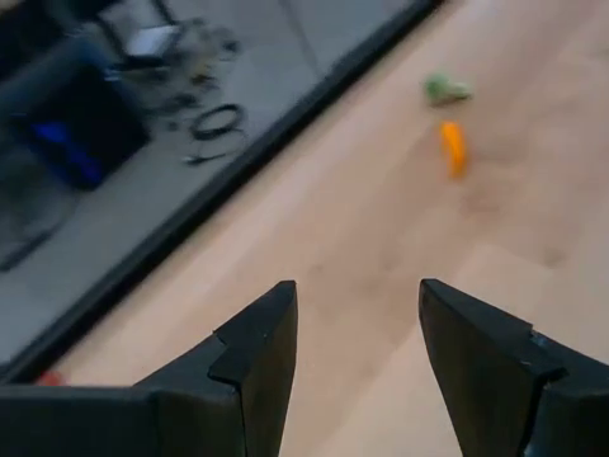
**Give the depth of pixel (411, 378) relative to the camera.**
It's 223 millimeters away.

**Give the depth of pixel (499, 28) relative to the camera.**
It's 405 millimeters away.

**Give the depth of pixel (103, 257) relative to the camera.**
It's 1779 millimeters away.

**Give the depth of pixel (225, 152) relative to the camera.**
It's 1953 millimeters away.

